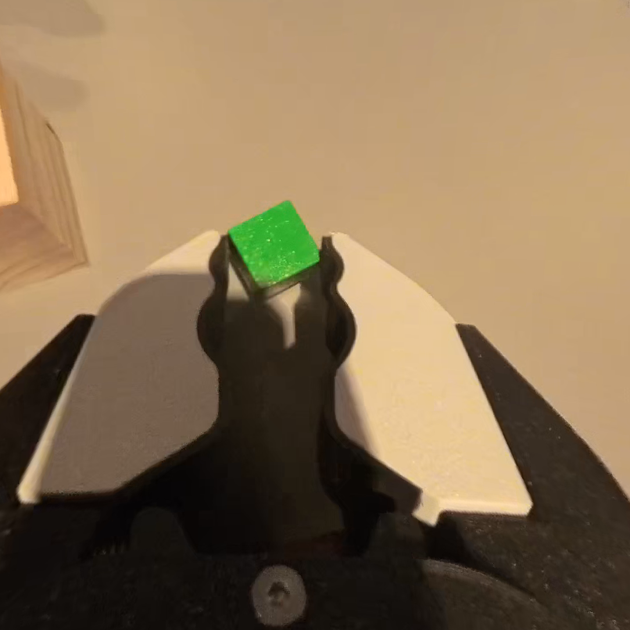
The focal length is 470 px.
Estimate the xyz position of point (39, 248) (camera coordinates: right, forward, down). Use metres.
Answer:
(-0.085, 0.135, -0.021)

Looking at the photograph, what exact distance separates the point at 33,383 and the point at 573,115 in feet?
0.692

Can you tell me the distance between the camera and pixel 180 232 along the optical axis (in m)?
0.164

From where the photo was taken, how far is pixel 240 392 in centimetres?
15.6

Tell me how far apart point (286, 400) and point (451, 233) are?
0.085 meters

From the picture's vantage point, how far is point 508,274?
174mm

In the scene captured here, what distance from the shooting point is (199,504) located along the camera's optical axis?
0.147m

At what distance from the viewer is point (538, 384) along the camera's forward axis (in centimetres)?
16.7

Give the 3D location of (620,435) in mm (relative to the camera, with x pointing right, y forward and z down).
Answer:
(97, 166, 37)

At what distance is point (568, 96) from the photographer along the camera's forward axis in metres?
0.192

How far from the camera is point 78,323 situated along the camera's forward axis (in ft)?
0.283

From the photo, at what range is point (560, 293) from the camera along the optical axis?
0.572ft

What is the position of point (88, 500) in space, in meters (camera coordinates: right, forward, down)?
(-0.030, 0.062, 0.024)

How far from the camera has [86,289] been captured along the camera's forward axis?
0.513 feet
